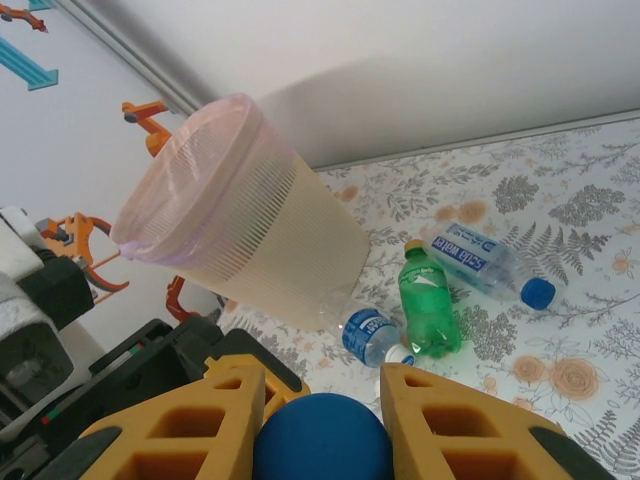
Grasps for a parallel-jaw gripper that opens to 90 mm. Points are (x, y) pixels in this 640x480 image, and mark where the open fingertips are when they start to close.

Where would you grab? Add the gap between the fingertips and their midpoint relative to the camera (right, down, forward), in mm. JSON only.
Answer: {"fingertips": [[520, 311], [563, 287]], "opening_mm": 50, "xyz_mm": [240, 66, 425]}

